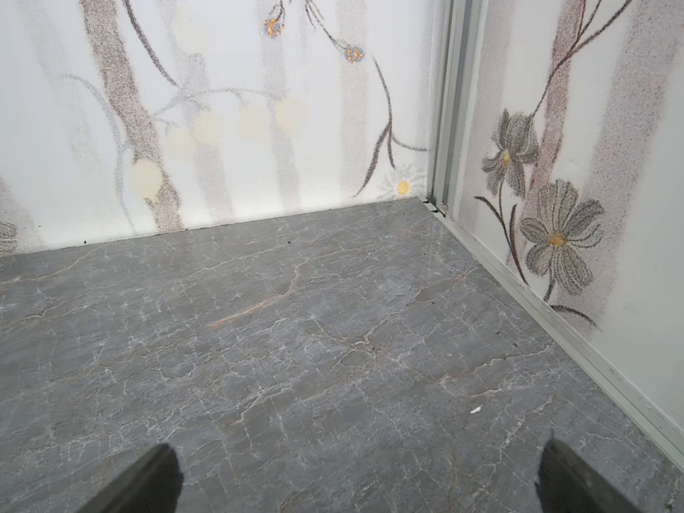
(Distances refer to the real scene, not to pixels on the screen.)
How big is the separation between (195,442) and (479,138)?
0.438 meters

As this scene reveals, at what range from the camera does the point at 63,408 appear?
0.828ft

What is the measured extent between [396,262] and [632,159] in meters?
0.216

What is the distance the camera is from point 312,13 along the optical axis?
426 millimetres

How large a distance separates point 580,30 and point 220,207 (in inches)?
17.00

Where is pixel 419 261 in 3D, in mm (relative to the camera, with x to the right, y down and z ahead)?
(85, 4, 387)

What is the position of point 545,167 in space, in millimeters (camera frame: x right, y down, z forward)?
(210, -85, 365)

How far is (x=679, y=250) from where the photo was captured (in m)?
0.257

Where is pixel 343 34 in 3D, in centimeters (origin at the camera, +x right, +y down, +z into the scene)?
(0.3, -25.3, 44.4)

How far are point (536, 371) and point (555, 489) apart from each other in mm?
204

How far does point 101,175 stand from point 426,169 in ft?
1.427

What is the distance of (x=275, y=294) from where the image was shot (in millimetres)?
348

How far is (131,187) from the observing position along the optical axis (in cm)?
45.7

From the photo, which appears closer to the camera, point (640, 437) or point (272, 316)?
point (640, 437)

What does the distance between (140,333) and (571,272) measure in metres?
0.405

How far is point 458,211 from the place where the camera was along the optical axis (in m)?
0.537

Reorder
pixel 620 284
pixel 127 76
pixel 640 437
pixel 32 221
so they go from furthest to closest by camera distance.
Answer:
pixel 32 221, pixel 127 76, pixel 620 284, pixel 640 437

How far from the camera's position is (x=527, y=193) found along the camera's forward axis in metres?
0.396

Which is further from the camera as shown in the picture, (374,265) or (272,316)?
(374,265)

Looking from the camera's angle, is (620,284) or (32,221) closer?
(620,284)

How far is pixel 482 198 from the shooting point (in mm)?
476

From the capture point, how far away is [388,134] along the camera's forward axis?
0.515 meters

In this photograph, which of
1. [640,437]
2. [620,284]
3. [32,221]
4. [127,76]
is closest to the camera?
[640,437]
